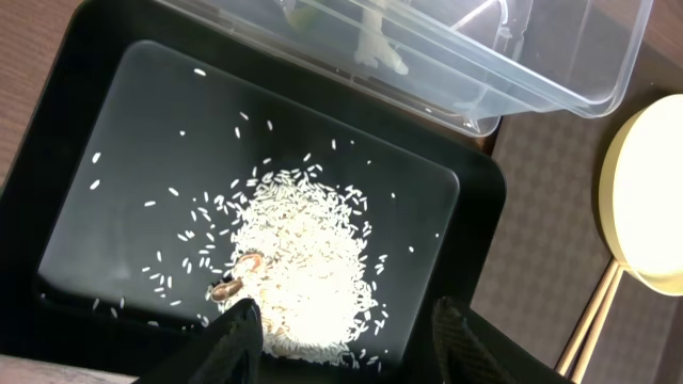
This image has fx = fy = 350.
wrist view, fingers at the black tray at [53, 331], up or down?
down
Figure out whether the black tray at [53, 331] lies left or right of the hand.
left
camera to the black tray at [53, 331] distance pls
18.6 centimetres
